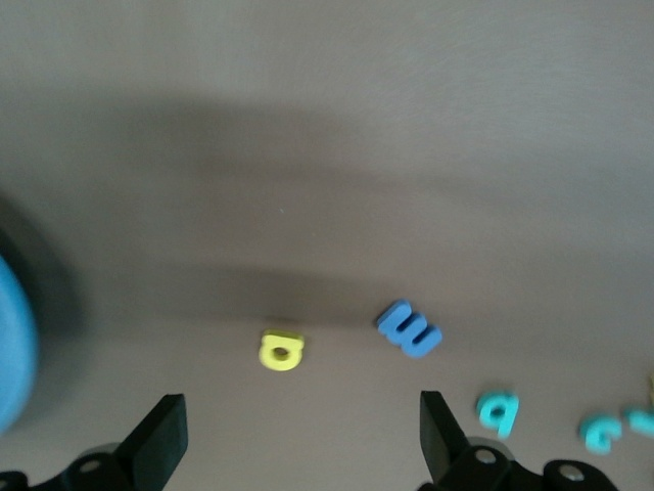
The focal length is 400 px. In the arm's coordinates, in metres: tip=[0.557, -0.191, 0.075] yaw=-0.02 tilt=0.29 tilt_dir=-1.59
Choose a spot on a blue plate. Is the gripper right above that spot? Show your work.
Blue plate: at (18, 345)
Where the gripper would land: (313, 300)
Gap right in the image ≈ -0.173 m
Gap up in the image ≈ -0.016 m
Image right, in the arm's axes = (cos(yaw), sin(yaw)) = (cos(-0.02), sin(-0.02)) = (1.000, -0.020)
Image up, in the arm's axes = (-sin(yaw), cos(yaw)) = (0.020, 1.000)
Move = gap right × image right + gap up × image up = -0.173 × (1.000, -0.020) + (-0.016) × (0.020, 1.000) = (-0.173, -0.013) m
Goal = tip + move = (0.557, -0.191) + (-0.173, -0.013) = (0.384, -0.204) m
Distance to move = √((-0.173)² + (-0.013)²) = 0.173 m
Lined up (within 0.02 m)? 0.173 ≥ 0.02, so no
